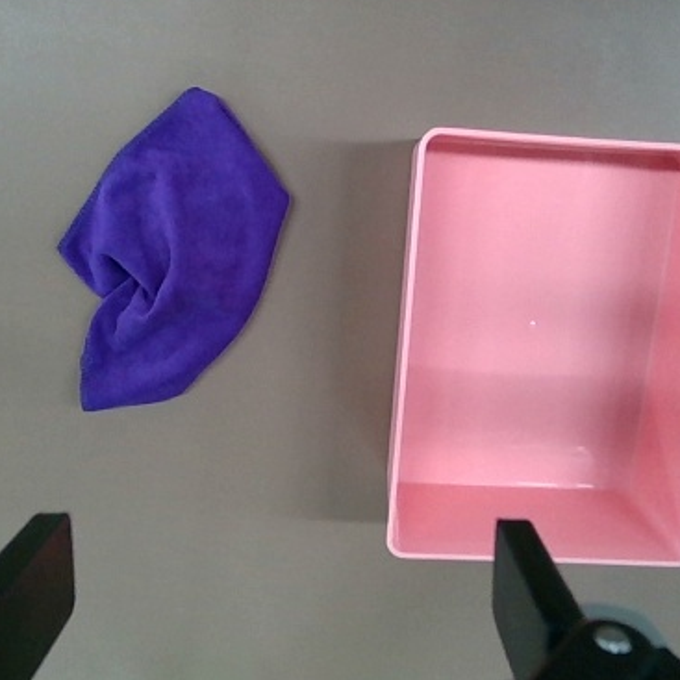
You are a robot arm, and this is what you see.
1. How far to go forward till I'm level with the purple cloth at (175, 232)? No need to be exact.
41 centimeters
2. Tell me the sideways offset of the purple cloth relative to the end effector. No need to be exact.
left: 11 centimeters
